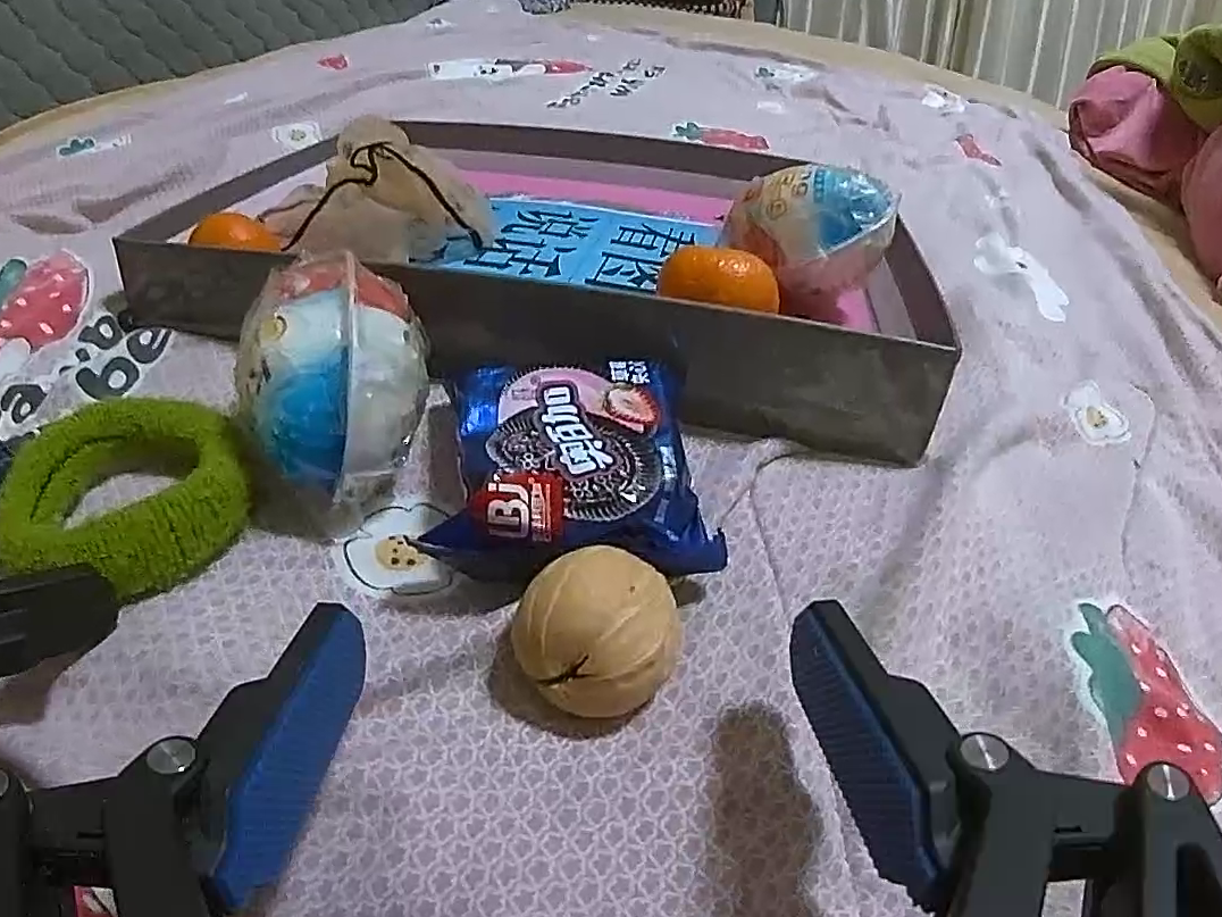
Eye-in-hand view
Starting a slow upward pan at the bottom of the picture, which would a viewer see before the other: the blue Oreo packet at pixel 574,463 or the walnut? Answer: the walnut
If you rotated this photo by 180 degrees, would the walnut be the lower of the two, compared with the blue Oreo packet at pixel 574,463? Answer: no
